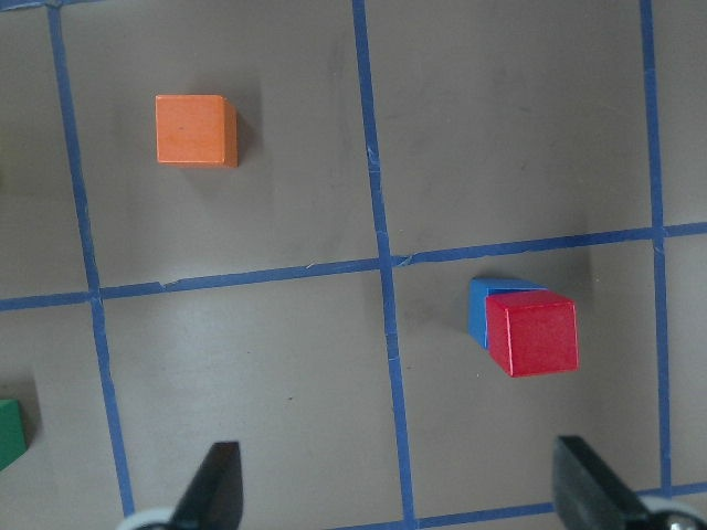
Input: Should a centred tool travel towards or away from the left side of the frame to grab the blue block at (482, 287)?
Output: Away from
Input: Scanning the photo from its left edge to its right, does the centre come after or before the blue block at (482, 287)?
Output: Before
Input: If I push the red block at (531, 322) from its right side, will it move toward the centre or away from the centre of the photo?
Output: Toward the centre
